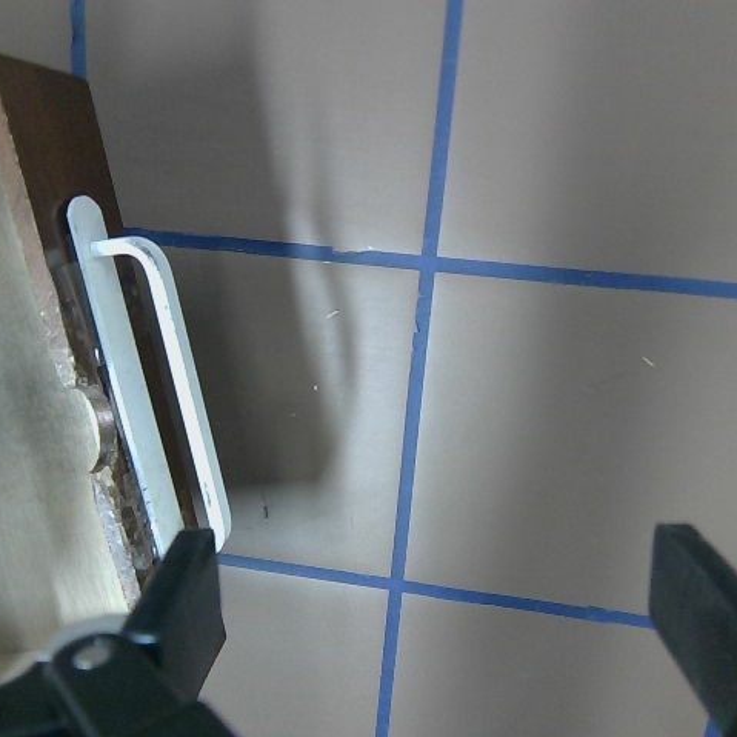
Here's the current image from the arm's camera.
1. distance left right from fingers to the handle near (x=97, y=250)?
5.6 in left
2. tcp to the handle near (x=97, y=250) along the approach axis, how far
About 6.9 in
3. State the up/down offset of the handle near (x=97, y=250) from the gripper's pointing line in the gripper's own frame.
2.2 in up
